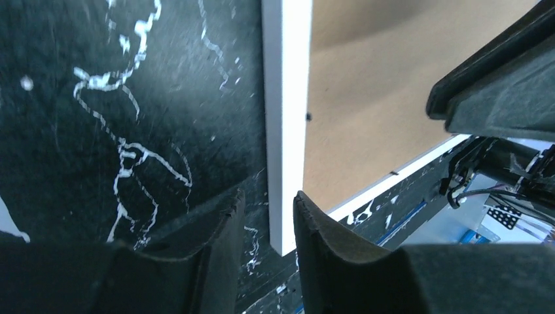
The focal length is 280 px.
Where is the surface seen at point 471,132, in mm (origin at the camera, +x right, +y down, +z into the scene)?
(67, -9, 94)

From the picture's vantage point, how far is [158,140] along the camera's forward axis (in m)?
0.121

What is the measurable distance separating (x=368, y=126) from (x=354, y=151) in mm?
20

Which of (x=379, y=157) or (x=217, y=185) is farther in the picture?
(x=379, y=157)

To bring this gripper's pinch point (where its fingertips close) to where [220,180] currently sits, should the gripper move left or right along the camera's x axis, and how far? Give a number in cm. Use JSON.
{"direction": "left", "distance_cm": 2.5}

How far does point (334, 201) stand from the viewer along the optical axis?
0.222 m

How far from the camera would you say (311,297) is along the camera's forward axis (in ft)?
0.245

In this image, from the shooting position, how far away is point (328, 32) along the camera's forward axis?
0.143 meters

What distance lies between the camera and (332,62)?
15.4cm

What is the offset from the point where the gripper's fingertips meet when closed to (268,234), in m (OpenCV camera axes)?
(-0.001, 0.035, 0.051)

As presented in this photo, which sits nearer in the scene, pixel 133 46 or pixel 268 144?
pixel 133 46

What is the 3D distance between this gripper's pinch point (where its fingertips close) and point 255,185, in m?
0.022

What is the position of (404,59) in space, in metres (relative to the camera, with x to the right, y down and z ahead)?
(0.092, -0.070, 0.197)

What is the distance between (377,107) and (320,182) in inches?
2.67

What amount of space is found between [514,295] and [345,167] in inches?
7.22

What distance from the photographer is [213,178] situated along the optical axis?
148 mm

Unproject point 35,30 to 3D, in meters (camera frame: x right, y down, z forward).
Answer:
(-0.070, -0.038, 0.083)

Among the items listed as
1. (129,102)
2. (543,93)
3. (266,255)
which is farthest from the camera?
(266,255)

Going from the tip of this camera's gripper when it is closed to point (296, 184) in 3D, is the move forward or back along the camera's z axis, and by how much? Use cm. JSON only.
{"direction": "forward", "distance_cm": 1.9}

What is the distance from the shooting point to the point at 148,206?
0.132m

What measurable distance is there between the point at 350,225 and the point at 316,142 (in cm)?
13.4

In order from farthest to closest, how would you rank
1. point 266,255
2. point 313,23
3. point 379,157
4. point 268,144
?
point 379,157
point 266,255
point 268,144
point 313,23

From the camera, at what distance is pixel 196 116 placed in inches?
4.99

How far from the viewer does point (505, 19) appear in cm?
27.0

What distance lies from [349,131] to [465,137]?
0.247 m

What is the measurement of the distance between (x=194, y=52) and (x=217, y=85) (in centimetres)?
1.8

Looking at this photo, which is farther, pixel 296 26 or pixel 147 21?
pixel 296 26
